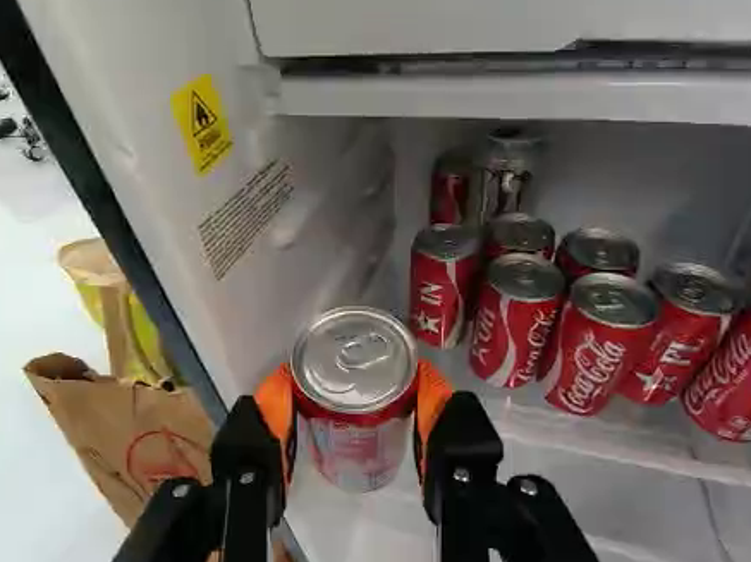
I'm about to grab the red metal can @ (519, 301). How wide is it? 5.3cm
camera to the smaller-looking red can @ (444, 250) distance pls 32.1cm
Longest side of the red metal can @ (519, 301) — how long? 10.3cm
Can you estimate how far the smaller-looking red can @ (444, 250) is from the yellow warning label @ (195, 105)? 21.2cm
